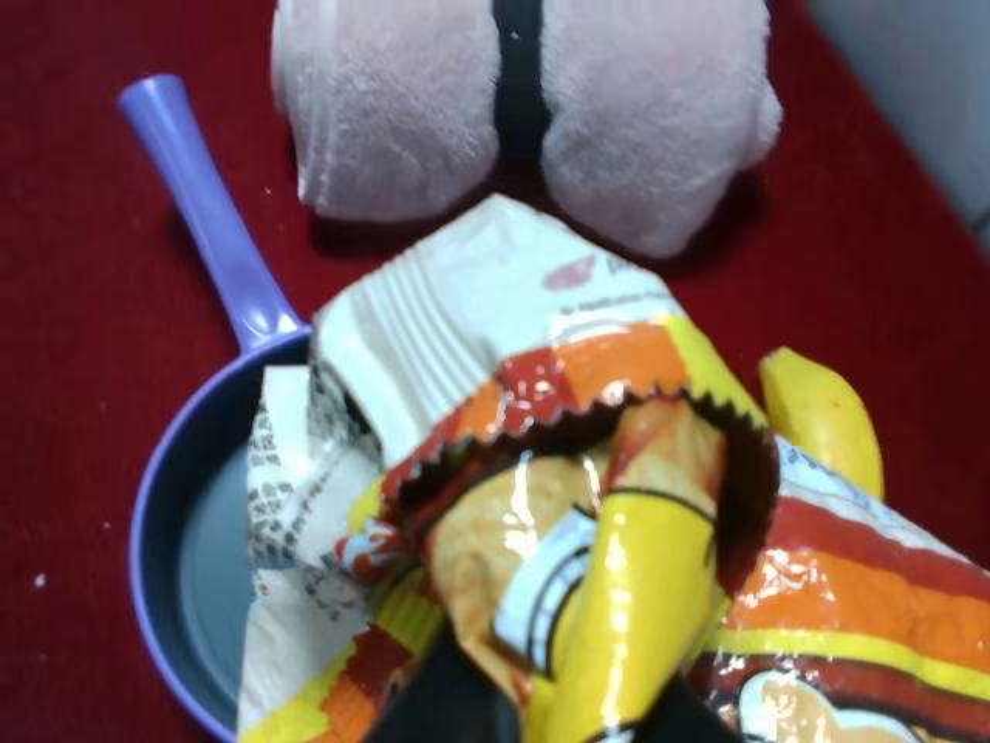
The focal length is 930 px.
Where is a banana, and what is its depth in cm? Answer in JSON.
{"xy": [820, 420], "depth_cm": 32.9}
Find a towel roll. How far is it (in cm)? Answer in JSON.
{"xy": [526, 109], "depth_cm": 33.3}
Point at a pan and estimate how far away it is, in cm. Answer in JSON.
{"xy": [157, 528], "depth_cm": 30.0}
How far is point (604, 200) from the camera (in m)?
0.346
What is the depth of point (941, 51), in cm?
39.2
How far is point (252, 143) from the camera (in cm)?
38.0
